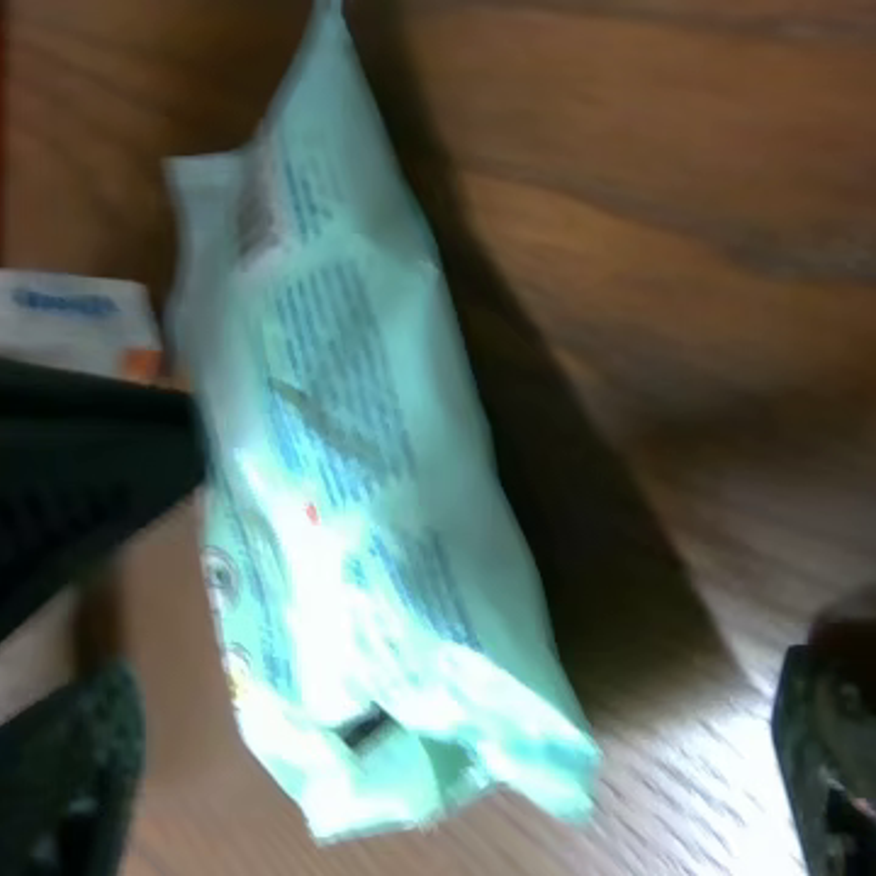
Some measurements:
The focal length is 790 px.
claw tip to the green packet at (405, 704) distance:
1.8 centimetres.
